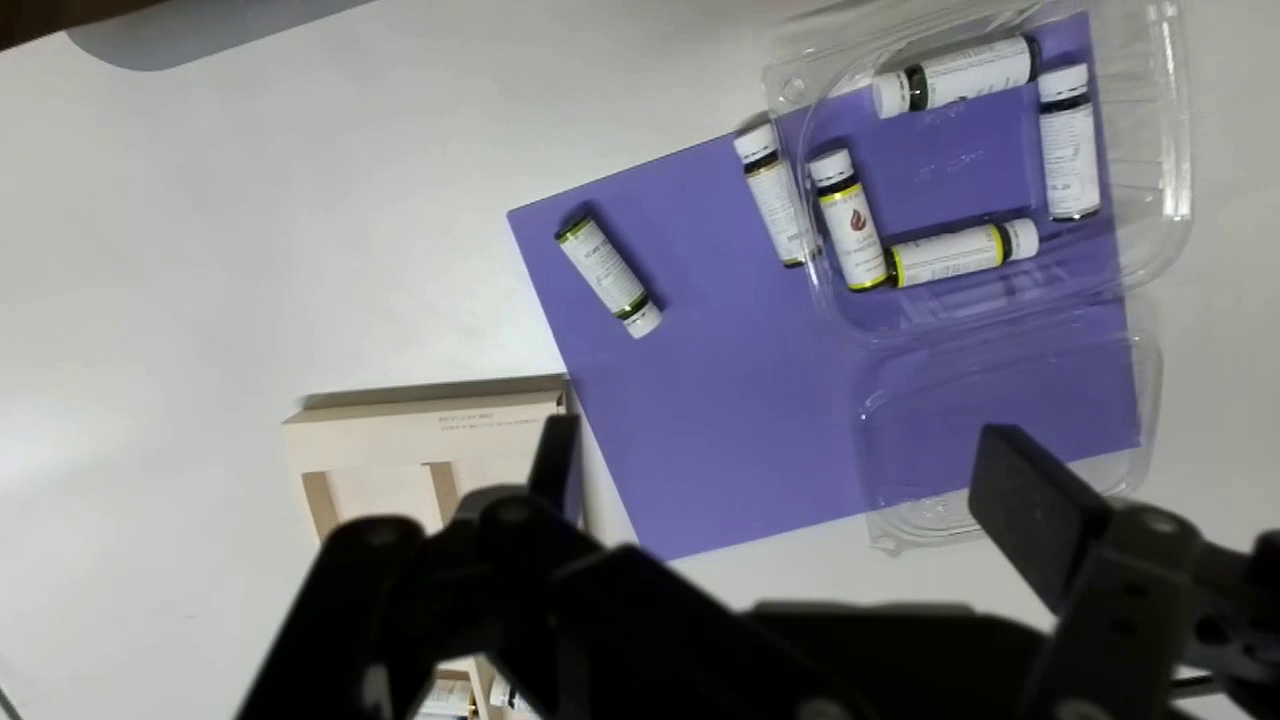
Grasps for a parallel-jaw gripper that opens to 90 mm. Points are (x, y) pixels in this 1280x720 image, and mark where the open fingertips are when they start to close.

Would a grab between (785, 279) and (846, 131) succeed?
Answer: Yes

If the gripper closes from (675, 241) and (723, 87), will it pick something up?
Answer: No

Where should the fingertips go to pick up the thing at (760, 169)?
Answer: [[769, 278], [888, 217]]

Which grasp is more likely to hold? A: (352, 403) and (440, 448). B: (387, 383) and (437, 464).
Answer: B

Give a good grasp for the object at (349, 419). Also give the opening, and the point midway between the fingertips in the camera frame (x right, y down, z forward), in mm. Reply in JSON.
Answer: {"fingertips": [[377, 383], [415, 467]], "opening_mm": 64, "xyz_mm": [-164, 42, 487]}

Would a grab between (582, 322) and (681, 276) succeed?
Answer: Yes

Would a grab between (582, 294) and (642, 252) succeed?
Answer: Yes

